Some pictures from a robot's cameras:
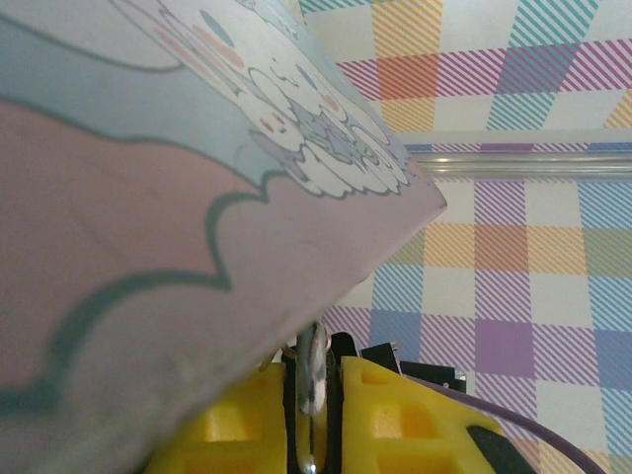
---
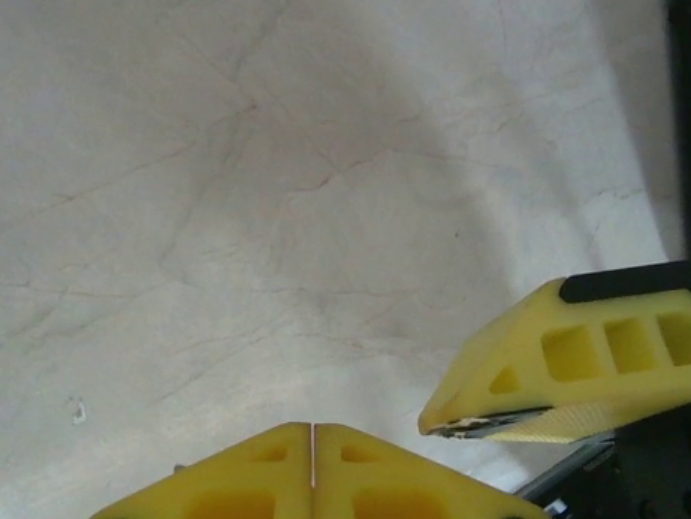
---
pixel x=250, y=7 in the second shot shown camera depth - 11 inches
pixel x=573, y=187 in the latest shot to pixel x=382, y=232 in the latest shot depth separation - 4 inches
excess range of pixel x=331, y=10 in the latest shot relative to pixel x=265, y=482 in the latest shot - 9 inches
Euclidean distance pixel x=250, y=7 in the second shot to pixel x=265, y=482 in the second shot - 10 inches
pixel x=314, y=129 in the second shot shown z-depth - 12 inches
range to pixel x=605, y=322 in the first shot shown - 24 inches
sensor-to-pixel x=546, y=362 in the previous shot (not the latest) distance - 24 inches
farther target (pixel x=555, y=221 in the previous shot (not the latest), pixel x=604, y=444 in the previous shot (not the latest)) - pixel x=555, y=221 in the previous shot (not the latest)
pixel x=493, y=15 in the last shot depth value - 14 inches
